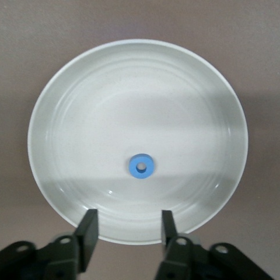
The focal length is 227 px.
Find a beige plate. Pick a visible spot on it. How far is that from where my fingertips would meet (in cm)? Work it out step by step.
Where the fingertips would meet: pixel (130, 223), depth ≈ 16.4 cm
Beige plate: pixel (74, 105), depth ≈ 20.5 cm
Forward = object depth − fingertip depth = 20.5 − 16.4 = 4.1 cm
Right of the fingertips ≈ -5.4 cm
Down from the fingertips ≈ -9.2 cm
Straight-line distance = √(forward² + right² + down²) = √(4.1² + (-5.4)² + (-9.2)²) = 11.4 cm
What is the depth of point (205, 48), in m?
0.201
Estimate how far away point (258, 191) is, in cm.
24.9
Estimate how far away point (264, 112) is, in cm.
22.1
